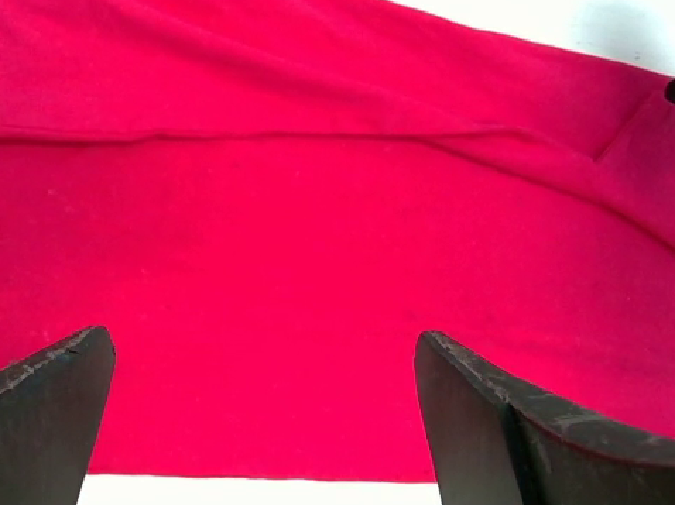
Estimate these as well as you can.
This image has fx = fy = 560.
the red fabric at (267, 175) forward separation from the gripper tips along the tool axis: 7.3 in
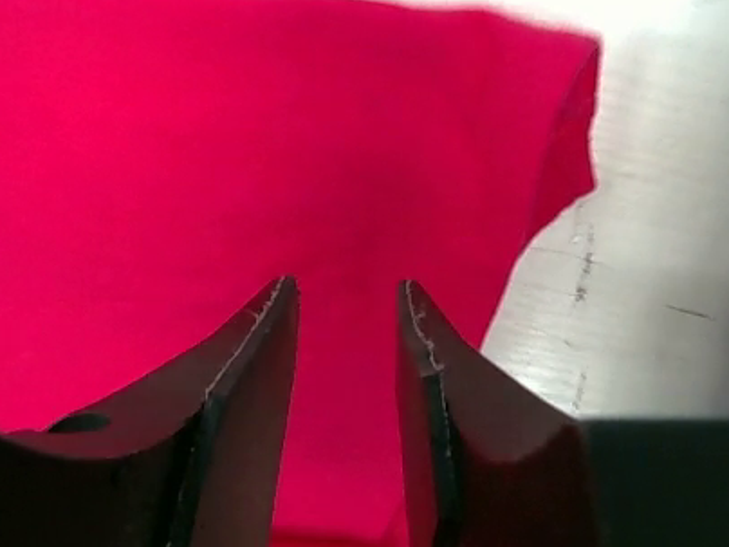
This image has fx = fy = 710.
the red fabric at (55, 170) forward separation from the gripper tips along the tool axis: 2.3 in
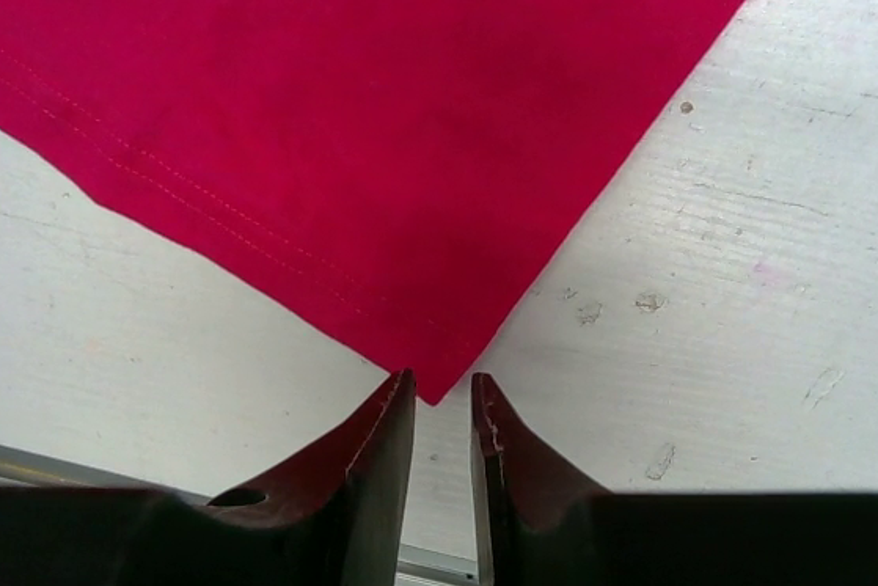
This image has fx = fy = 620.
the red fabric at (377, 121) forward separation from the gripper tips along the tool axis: 1.9 in
